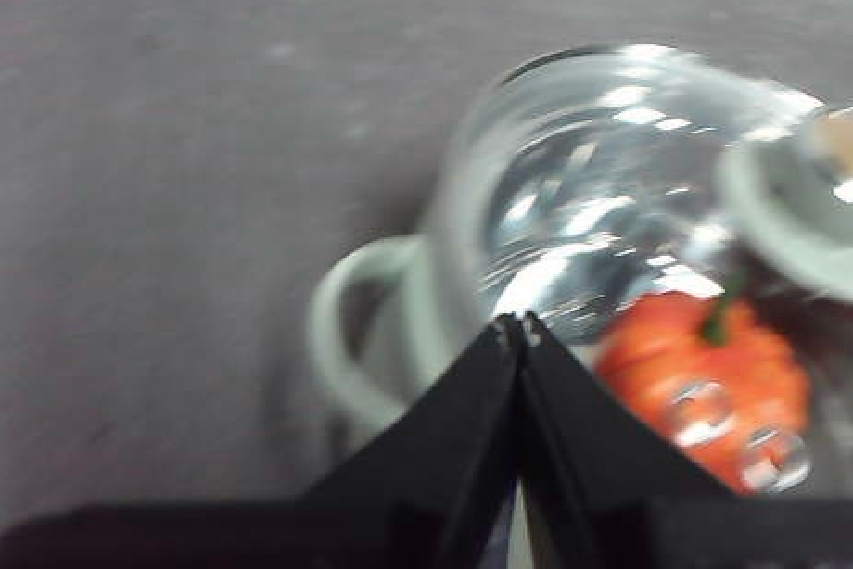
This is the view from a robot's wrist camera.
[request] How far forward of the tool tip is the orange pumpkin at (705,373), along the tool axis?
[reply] Around 14.0 cm.
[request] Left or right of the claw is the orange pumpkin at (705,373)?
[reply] Right.
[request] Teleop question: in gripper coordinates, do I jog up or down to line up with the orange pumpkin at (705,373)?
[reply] Down.
